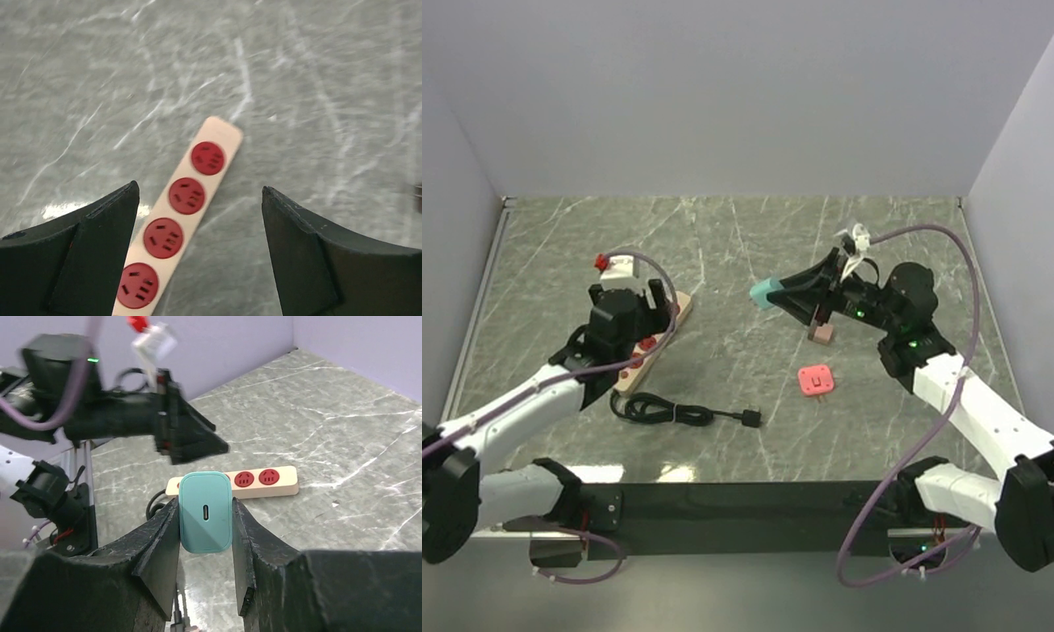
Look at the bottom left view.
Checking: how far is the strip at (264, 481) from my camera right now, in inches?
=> 18.0 in.
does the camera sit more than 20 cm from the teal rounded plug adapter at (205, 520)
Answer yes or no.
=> No.
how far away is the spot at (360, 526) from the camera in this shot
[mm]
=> 390 mm.
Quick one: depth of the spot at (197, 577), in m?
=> 0.407 m.
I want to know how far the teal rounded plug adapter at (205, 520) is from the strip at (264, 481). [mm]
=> 337 mm.
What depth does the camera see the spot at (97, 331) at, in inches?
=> 24.2 in.
